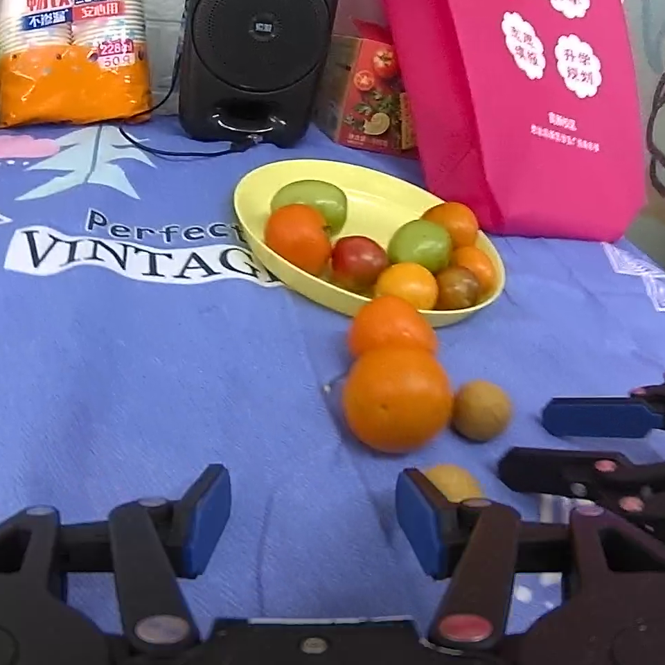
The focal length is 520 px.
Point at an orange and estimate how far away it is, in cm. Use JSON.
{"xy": [397, 400], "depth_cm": 18.5}
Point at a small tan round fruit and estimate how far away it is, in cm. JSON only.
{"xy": [483, 407], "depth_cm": 21.0}
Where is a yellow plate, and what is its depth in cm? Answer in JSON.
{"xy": [382, 204], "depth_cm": 39.6}
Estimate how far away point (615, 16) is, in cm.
43.8
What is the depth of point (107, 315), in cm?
22.5
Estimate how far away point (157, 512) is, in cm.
9.5
